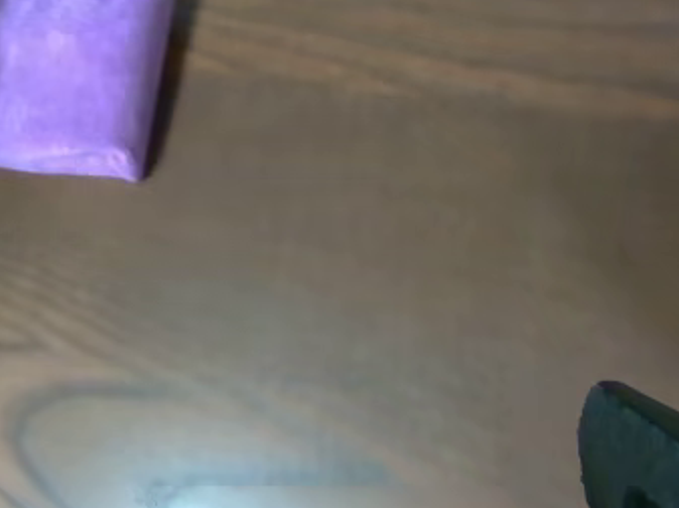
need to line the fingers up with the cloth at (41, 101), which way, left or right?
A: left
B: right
A

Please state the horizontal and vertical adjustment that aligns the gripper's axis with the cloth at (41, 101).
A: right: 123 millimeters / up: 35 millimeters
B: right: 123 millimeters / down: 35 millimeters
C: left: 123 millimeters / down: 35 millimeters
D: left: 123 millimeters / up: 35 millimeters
C

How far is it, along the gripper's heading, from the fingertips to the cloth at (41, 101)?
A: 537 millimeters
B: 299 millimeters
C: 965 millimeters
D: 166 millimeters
B

